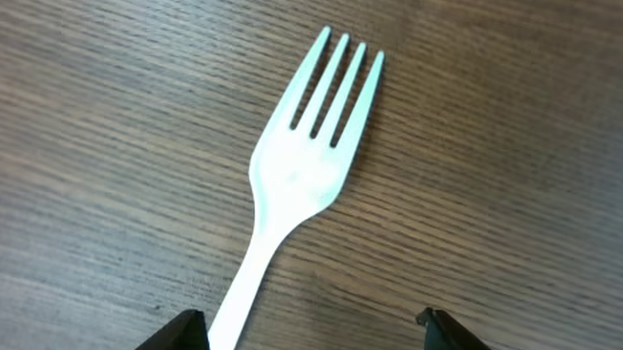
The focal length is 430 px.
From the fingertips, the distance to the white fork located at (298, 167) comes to five centimetres.
